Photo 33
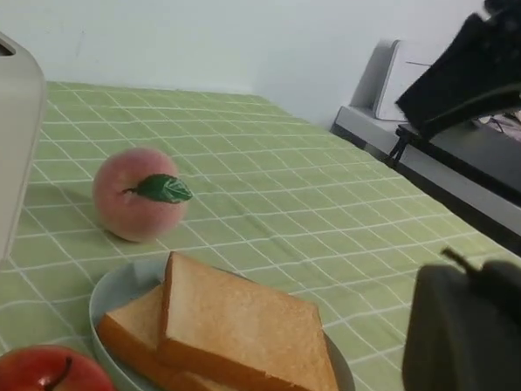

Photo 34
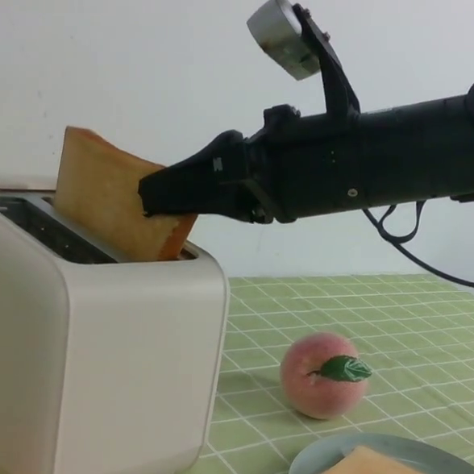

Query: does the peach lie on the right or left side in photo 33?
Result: left
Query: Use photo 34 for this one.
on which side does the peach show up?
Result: right
